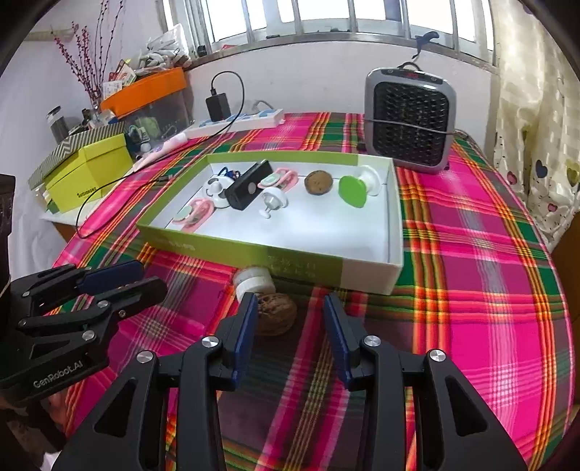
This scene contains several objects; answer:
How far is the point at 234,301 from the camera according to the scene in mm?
159

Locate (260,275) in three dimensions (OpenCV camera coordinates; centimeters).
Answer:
(-1.8, 2.1, 14.4)

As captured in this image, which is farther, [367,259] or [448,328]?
[367,259]

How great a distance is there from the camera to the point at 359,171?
20.7 cm

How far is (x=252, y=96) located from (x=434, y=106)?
523 mm

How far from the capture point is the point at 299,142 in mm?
346

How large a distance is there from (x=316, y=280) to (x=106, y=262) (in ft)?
0.85

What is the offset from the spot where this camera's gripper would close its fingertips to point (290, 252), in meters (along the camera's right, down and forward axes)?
(0.000, -0.031, 0.010)

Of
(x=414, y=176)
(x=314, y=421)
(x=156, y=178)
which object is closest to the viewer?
(x=314, y=421)

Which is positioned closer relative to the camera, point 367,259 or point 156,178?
point 367,259

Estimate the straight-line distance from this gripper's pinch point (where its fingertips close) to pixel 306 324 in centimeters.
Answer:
2.3

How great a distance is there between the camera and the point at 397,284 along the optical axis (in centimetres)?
15.0

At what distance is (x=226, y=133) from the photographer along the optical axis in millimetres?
444

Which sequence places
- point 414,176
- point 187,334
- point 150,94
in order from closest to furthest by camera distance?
point 187,334 < point 414,176 < point 150,94

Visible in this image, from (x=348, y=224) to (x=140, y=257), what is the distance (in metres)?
0.22

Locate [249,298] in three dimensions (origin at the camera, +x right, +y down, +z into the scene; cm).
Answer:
(-2.0, 2.9, 11.1)

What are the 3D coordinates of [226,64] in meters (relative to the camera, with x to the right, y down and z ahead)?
(-0.179, -0.511, 0.468)

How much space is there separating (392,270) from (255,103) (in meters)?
0.48

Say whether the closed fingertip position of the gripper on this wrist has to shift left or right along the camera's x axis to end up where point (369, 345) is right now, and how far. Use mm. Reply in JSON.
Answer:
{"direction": "right", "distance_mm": 30}

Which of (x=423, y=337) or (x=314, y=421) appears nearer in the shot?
(x=314, y=421)

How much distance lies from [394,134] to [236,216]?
0.680 ft

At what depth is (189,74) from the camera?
1.633ft

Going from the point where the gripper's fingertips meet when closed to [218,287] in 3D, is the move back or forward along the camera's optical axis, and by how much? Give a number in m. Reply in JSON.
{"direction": "forward", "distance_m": 0.040}

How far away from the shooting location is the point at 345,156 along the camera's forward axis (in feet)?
0.73

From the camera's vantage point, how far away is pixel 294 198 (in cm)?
23.3

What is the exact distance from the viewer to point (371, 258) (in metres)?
0.17

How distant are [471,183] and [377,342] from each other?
292 mm
